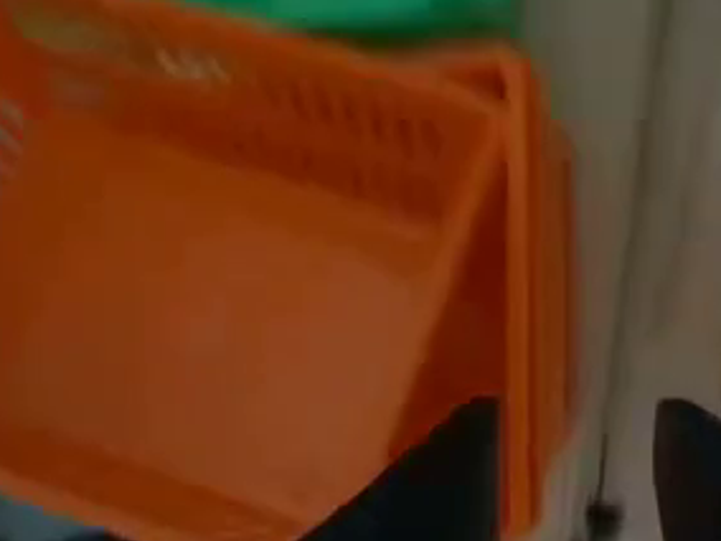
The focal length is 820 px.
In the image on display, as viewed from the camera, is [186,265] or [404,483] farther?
[186,265]

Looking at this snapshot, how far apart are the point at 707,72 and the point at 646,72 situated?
0.021 meters

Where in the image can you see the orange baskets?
[156,318]

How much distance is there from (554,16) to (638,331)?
106 millimetres

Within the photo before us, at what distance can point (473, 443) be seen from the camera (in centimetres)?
8.8

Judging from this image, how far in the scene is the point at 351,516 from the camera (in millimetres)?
73

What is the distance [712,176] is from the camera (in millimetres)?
253

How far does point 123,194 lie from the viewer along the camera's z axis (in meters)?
0.260

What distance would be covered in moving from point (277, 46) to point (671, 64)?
134mm

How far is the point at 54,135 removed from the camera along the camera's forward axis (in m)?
0.266

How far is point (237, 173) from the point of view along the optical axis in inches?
10.23

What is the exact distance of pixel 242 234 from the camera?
9.98 inches

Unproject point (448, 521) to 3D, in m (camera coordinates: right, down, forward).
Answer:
(0.008, 0.022, 0.070)

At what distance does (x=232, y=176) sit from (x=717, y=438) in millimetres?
196

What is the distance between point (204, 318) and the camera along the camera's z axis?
0.810 feet

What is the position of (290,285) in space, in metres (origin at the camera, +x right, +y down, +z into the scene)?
(-0.019, 0.005, 0.247)

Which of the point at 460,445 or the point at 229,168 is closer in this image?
the point at 460,445

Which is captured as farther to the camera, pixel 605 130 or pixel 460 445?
pixel 605 130
